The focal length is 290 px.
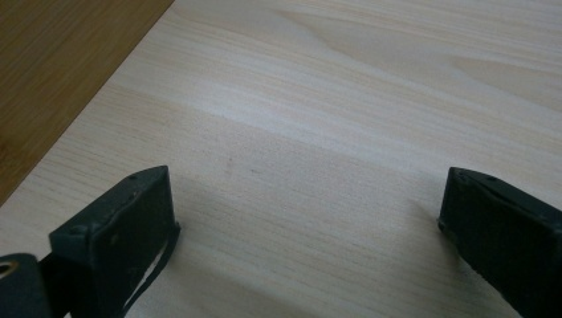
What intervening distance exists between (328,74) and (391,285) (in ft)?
0.322

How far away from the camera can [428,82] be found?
14.0cm

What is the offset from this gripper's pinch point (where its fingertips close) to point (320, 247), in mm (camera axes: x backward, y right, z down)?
(5, 6, 24)

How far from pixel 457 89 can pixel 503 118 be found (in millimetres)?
23

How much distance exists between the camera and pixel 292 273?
10.3 centimetres

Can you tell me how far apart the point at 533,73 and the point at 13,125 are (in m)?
0.237

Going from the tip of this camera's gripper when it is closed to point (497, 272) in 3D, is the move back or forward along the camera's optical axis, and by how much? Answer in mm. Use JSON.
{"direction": "back", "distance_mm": 41}

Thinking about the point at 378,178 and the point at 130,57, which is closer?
the point at 378,178

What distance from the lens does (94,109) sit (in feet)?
0.450

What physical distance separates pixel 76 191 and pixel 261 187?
7.7cm

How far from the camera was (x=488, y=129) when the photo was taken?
0.128m

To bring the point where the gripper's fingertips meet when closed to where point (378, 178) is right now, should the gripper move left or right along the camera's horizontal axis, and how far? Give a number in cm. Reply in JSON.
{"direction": "right", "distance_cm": 3.2}

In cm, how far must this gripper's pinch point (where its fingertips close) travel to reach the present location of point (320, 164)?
1.4

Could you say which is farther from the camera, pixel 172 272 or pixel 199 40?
pixel 199 40

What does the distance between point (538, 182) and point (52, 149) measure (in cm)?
20.8

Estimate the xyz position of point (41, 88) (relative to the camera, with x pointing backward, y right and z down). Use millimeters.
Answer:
(-121, -101, -31)

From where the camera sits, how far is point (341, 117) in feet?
0.434

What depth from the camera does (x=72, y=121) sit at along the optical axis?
134mm

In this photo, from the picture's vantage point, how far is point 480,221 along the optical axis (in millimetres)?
76

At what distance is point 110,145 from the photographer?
5.03 inches

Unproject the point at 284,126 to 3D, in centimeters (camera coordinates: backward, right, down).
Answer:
(-13.0, 0.2, -1.5)

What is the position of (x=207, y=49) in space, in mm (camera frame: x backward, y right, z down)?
(-153, -39, -59)

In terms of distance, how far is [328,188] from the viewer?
0.117 m

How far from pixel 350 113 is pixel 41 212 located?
0.448 ft
